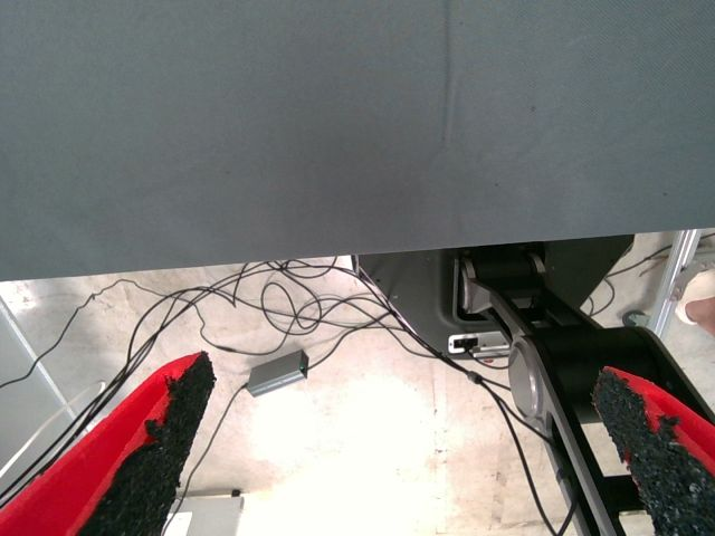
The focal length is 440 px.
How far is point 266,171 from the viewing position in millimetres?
247

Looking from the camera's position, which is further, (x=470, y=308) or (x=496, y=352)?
(x=496, y=352)

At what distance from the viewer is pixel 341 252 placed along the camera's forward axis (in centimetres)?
27.7

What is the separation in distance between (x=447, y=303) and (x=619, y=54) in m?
0.794

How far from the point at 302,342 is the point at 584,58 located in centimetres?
132.6

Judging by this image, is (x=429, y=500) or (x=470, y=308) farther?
(x=429, y=500)

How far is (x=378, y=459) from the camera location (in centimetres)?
182.9

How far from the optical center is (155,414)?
0.241ft

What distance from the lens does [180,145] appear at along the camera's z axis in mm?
237

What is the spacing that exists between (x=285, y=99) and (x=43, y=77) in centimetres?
12.1

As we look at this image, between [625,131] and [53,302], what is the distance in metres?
1.591

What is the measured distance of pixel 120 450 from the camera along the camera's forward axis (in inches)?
2.69

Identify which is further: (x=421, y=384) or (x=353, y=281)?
(x=421, y=384)

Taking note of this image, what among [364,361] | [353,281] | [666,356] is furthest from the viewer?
[364,361]

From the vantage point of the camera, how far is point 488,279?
88.3cm

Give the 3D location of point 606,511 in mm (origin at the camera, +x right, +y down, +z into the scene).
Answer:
(223, 222, 397)

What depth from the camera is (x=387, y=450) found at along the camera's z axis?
1.796 metres

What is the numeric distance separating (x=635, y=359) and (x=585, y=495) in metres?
0.196

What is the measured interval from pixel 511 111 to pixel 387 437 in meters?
1.691

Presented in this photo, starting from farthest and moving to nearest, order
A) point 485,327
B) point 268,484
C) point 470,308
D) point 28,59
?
point 268,484
point 485,327
point 470,308
point 28,59

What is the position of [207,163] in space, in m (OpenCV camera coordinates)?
(-0.088, -0.061, 0.243)

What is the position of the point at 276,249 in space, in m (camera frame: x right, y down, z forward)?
(-0.055, -0.014, 0.273)

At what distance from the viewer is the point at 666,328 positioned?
139.3 cm
